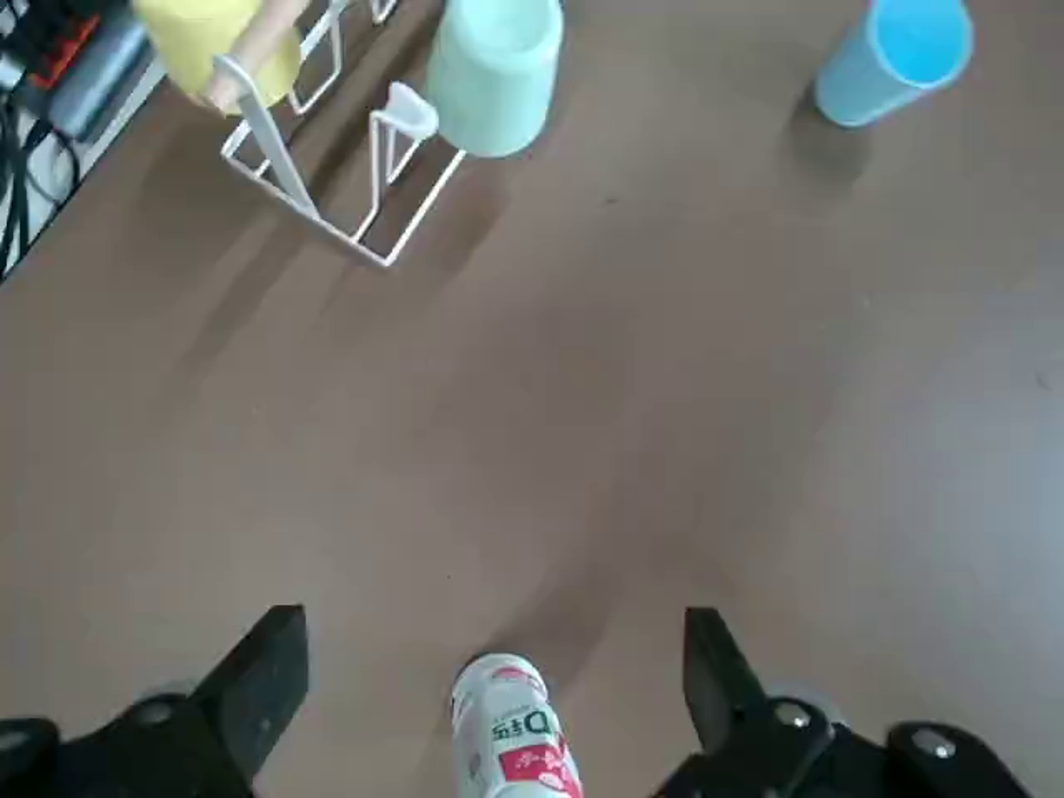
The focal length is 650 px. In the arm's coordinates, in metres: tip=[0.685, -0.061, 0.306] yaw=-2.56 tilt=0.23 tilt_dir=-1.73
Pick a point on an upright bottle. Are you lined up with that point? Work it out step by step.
Upright bottle: at (512, 745)
Where the gripper would land: (462, 499)
Offset right in the image ≈ 0.022 m
Offset up in the image ≈ -0.116 m
Image right, in the arm's axes = (cos(yaw), sin(yaw)) = (cos(-2.56), sin(-2.56)) = (-0.836, -0.549)
Image up, in the arm's axes = (-sin(yaw), cos(yaw)) = (0.549, -0.836)
Move = offset right × image right + offset up × image up = 0.022 × (-0.836, -0.549) + (-0.116) × (0.549, -0.836) = (-0.082, 0.085) m
Goal = tip + move = (0.685, -0.061) + (-0.082, 0.085) = (0.603, 0.024) m
Length of the move = √((-0.082)² + 0.085²) = 0.118 m
Lined up (within 0.02 m)? 0.118 ≥ 0.02, so no
